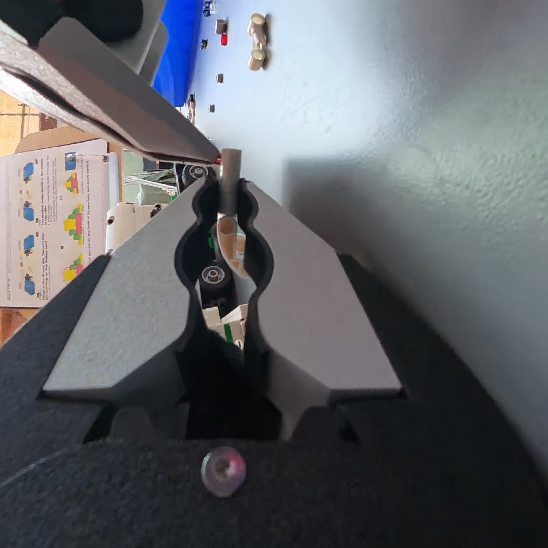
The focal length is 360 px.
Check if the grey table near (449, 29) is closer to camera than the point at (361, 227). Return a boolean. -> true
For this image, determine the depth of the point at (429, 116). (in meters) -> 0.075 meters
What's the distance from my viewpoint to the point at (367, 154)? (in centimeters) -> 9.7 centimeters
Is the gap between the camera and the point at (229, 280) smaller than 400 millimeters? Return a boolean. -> true
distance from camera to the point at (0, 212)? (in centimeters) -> 60.7 centimeters
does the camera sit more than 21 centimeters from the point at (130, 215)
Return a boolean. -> true
